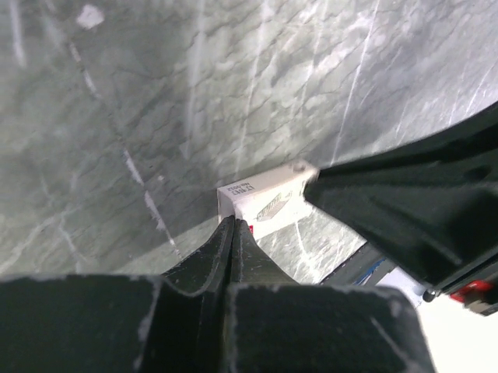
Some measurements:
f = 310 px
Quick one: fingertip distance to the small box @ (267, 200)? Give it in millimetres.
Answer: 20 mm
